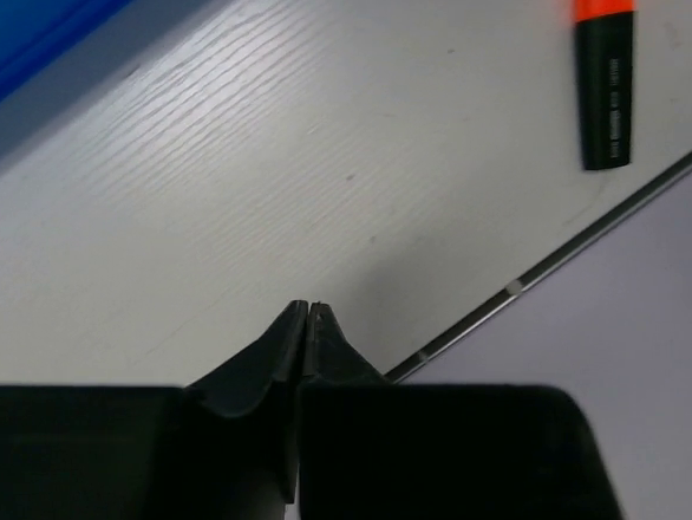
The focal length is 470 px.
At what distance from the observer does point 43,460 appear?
3.0cm

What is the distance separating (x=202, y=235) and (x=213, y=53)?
0.299 feet

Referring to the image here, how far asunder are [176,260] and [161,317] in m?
0.033

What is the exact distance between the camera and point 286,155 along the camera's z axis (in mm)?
238

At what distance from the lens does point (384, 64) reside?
233 millimetres

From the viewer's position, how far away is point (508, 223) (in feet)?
0.836

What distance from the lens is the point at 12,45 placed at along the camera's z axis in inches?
7.45

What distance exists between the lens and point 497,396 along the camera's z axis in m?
0.035

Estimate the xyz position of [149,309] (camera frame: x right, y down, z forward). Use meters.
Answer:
(-0.107, 0.027, 0.248)

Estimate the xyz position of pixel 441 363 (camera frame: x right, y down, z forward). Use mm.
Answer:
(53, 58, 263)

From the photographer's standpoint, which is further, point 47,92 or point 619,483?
point 619,483

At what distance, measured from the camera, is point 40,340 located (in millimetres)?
246

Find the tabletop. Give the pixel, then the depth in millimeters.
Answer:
[311,184], 242 millimeters

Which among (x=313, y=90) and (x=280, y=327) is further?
(x=313, y=90)

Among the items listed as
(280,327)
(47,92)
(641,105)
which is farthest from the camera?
(641,105)

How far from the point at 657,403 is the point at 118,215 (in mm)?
327

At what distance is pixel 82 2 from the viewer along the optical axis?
0.633ft

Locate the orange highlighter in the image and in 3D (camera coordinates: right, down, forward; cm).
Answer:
(606,78), at (12.8, -8.9, 23.1)

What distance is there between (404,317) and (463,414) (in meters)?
0.230
